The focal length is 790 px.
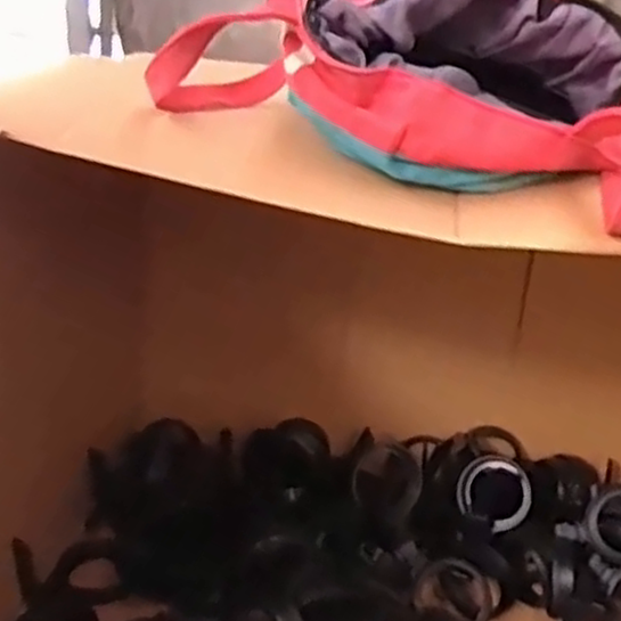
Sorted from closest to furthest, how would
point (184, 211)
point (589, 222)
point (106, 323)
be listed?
point (589, 222) → point (106, 323) → point (184, 211)

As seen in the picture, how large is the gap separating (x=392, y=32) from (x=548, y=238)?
0.526 feet

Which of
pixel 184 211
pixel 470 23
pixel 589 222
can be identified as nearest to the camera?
pixel 589 222

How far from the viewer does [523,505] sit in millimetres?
772

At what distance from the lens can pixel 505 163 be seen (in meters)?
0.460

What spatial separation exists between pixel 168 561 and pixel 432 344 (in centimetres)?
35.0

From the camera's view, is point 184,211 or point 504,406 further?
point 504,406

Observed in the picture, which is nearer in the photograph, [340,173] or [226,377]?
[340,173]

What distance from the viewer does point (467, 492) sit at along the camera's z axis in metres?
0.778

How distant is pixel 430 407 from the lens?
87.4 cm

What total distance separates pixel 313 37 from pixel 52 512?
0.464 meters

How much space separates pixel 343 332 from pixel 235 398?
140 mm

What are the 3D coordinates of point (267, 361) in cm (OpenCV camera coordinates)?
(-4.7, 5.6, 87.0)

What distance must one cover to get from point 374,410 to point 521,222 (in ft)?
1.555

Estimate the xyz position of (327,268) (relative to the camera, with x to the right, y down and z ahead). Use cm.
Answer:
(1.8, -4.5, 83.9)

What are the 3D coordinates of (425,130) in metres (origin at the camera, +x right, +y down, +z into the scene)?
(0.065, -0.101, 0.441)

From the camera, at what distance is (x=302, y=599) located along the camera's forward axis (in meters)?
0.630

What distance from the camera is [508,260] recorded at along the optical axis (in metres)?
0.806

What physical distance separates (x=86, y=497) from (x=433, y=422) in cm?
37.3

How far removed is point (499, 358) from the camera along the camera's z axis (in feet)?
2.775

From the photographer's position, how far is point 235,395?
87.9 centimetres

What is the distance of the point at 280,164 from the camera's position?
474mm

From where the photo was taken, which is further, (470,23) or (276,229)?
(276,229)
